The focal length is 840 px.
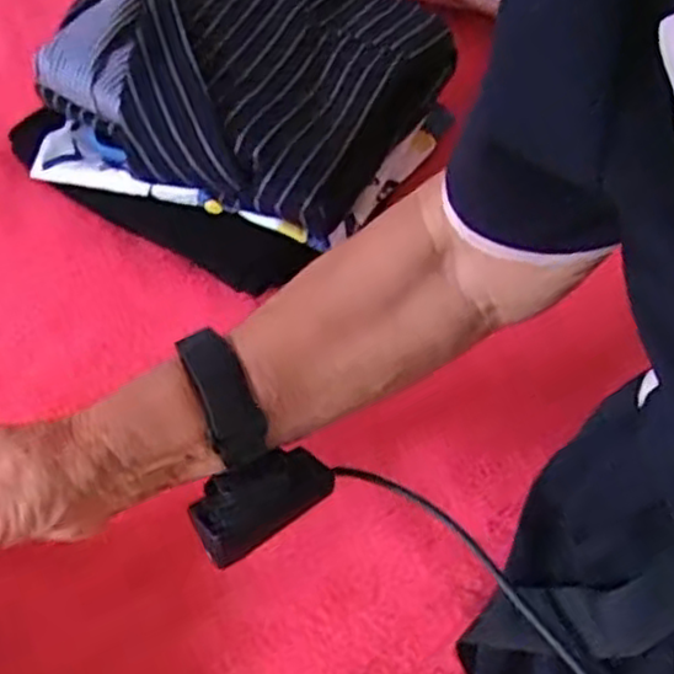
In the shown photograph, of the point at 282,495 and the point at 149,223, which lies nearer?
the point at 282,495

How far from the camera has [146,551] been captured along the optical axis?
493 mm

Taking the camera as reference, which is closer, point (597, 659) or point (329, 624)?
point (597, 659)

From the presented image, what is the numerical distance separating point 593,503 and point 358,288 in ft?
0.52

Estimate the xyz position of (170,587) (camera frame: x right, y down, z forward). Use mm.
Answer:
(-95, 143, 488)

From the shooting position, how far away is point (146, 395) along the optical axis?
1.281 ft

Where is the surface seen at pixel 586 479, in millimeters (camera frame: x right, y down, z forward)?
(128, 73, 428)

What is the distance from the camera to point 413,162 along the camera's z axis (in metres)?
0.68

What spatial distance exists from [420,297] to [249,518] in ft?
0.45

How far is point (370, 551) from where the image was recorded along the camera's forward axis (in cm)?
50.8

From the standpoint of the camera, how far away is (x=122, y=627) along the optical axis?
0.48 m

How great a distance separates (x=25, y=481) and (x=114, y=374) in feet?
0.79

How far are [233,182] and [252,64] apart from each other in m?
0.10

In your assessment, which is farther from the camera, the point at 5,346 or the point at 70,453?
the point at 5,346

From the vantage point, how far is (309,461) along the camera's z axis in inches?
17.23

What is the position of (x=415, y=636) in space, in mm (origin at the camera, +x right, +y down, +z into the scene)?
(45, 172, 486)

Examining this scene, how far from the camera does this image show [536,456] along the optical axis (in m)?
0.55

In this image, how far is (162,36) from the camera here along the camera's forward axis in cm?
61.8

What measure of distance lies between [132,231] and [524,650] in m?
0.43

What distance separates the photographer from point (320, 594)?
497 millimetres

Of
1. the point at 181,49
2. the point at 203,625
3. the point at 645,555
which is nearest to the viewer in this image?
the point at 645,555

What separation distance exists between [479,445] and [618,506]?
0.16 metres

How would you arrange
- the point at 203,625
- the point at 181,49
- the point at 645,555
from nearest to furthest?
the point at 645,555 → the point at 203,625 → the point at 181,49
